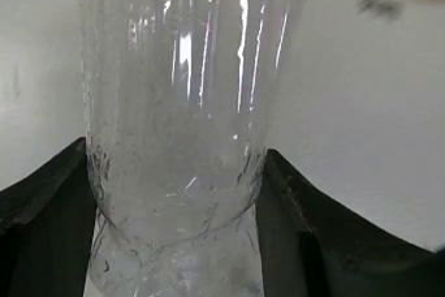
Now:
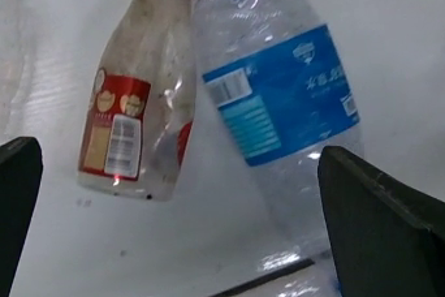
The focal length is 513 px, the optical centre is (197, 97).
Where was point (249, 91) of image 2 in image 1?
out of view
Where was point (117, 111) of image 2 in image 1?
out of view
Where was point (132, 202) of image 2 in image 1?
out of view
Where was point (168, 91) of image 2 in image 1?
out of view
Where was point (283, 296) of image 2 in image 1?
out of view
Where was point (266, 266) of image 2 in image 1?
out of view
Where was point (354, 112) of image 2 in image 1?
out of view
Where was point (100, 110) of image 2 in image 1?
out of view
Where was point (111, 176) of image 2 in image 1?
out of view
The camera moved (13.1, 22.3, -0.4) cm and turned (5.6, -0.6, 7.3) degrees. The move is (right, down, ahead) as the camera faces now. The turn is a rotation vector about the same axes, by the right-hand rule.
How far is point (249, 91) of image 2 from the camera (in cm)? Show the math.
In image 1: out of view, so can't triangulate
Depth by eye: about 29.9 cm
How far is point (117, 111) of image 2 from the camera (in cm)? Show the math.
In image 1: out of view, so can't triangulate
Depth by eye: about 27.5 cm
